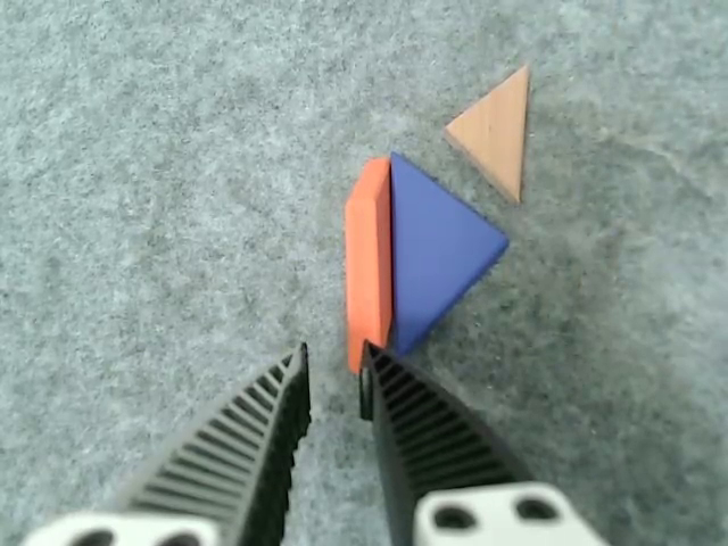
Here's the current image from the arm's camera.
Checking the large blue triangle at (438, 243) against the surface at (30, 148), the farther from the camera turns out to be the surface at (30, 148).
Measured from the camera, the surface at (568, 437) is 5.4 inches away.
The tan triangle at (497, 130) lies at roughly 6.0 inches from the camera.
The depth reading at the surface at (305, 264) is 6.5 inches.
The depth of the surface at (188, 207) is 6.9 inches.
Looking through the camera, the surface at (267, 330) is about 6.5 inches away.
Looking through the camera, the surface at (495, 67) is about 6.4 inches away.
